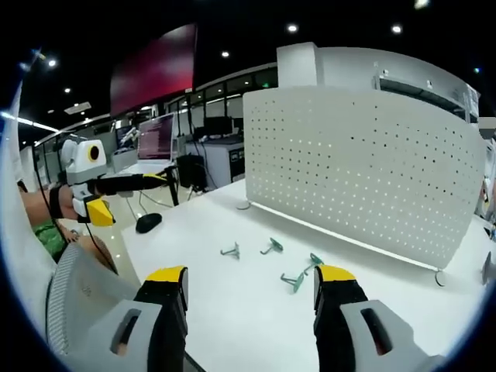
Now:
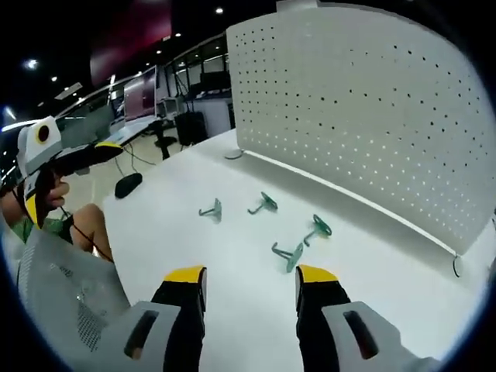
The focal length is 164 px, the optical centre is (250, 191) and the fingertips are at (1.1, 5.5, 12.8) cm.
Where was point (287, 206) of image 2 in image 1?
[290, 248]
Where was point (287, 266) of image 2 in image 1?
[293, 288]
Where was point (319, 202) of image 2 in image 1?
[316, 244]
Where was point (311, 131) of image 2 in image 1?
[310, 189]
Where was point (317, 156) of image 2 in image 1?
[313, 209]
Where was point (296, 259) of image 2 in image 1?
[299, 283]
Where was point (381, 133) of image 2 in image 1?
[370, 191]
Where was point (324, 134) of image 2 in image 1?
[320, 192]
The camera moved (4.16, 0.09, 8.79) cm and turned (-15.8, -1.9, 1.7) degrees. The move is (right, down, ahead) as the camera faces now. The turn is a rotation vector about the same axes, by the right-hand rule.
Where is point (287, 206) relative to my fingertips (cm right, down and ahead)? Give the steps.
In image 1: (290, 248)
Lens distortion: small
Corrected for the turn = (290, 248) rotated by (15.8, 1.9, -1.7) degrees = (294, 200)
Parallax in x = 294 - 287 = 7 px, too small to triangulate
Depth: about 29.2 cm
Right of the camera = (x - centre x) * depth / focal length = (287 - 250) * 29.2 / 164 = 6.6 cm
Down from the camera = (y - centre y) * depth / focal length = (206 - 191) * 29.2 / 164 = 2.7 cm
Offset = (right, down, depth) - fingertips = (6.6, 2.7, 29.2) - (1.1, 5.5, 12.8) = (5.5, -2.8, 16.4) cm
Between the fingers? no
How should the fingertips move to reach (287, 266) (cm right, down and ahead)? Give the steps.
In image 1: (293, 288)
Lens distortion: too large to triangulate
Depth: about 19.7 cm
Right of the camera: about 4.9 cm
Down from the camera: about 9.9 cm
Offset = (right, down, depth) - fingertips = (4.9, 9.9, 19.7) - (1.1, 5.5, 12.8) = (3.8, 4.4, 6.9) cm
Between the fingers? no
